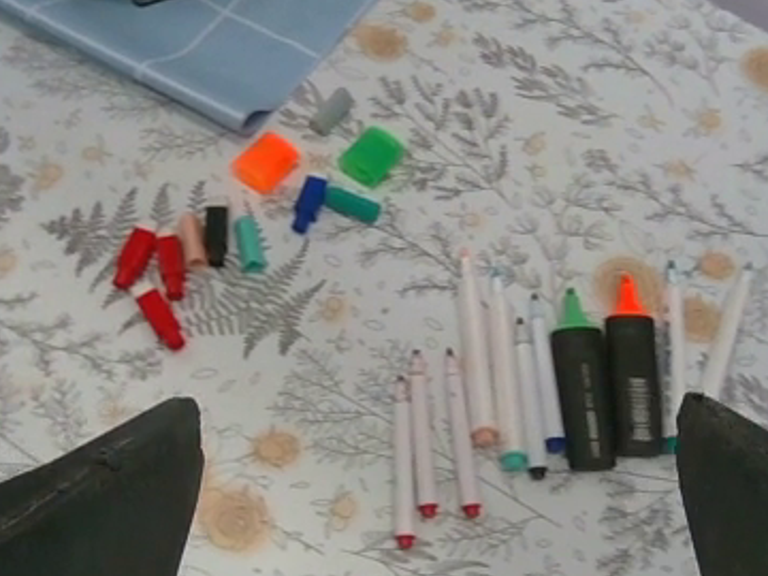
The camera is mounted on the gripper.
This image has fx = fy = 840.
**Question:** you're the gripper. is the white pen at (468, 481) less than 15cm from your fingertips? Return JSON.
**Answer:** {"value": false}

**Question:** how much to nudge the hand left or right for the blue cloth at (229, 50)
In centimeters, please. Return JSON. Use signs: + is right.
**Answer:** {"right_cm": -13.5}

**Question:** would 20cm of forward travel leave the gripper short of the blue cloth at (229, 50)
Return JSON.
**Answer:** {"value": true}

